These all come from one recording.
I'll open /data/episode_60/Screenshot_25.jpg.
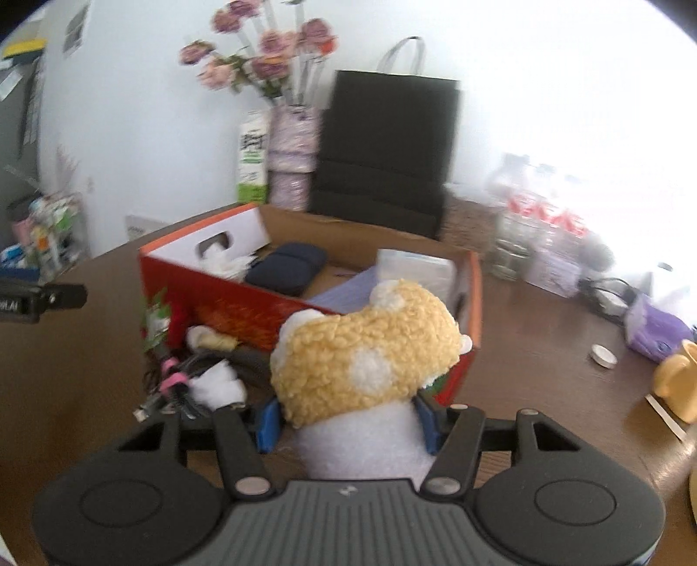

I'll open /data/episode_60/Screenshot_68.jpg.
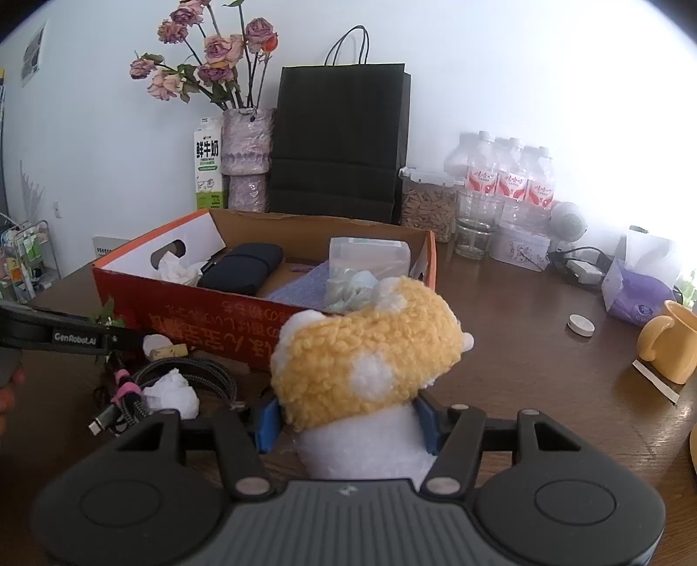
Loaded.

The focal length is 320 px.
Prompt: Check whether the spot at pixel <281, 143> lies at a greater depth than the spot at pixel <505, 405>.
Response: yes

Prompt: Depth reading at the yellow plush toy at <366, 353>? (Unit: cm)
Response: 11.6 cm

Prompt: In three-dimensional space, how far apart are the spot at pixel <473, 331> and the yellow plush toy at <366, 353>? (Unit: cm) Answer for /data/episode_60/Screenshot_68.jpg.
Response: 25.5 cm

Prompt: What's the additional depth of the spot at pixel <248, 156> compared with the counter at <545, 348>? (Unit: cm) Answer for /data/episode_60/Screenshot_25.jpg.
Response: 32.4 cm

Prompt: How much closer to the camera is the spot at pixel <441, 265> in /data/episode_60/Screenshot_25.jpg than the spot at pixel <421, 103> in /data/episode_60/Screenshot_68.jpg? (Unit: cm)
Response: 21.2 cm

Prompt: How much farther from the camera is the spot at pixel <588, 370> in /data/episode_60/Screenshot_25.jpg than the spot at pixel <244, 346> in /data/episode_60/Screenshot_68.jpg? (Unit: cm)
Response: 7.7 cm

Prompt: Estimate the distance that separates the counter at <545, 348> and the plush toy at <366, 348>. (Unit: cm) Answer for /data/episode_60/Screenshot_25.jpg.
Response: 34.0 cm

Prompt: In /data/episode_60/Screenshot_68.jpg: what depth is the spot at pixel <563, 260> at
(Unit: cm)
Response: 54.0 cm

